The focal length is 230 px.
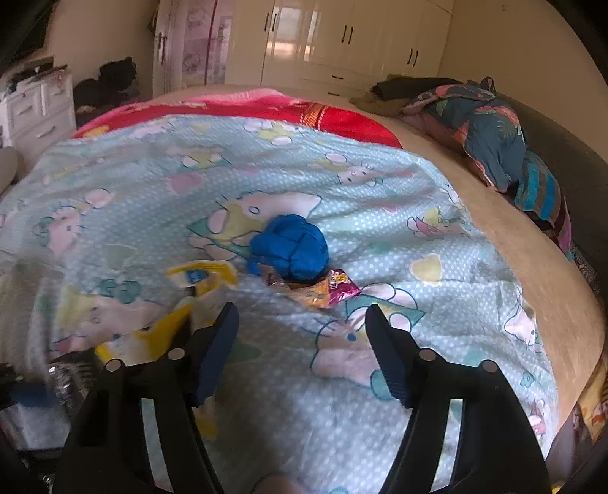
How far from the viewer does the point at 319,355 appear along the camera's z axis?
0.141m

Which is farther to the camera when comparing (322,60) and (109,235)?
(322,60)

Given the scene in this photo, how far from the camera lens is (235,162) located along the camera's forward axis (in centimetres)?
29.1

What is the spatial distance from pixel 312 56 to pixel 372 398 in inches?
109.08

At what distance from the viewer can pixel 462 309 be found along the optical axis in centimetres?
17.8

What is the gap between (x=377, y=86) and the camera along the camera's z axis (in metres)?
1.176

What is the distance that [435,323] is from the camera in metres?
0.168

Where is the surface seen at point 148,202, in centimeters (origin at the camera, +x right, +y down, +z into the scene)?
(-14.6, -4.5, 18.4)

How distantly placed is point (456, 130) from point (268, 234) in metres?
0.949

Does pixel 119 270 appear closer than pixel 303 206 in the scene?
Yes

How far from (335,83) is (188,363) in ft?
9.218

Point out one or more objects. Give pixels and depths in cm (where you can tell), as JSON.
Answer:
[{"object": "bed", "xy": [494, 243]}, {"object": "pale blue cartoon-cat quilt", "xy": [159, 182], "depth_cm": 19.3}, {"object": "pink-orange wrapper", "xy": [323, 290], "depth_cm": 17.2}]

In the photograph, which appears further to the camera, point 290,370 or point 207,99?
point 207,99

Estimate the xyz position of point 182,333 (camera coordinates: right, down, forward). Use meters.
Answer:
(-0.066, 0.046, 0.111)

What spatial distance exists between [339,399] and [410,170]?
385 mm

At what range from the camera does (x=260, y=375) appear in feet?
0.391

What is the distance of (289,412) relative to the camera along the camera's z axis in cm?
10.4

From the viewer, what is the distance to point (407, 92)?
41.05 inches
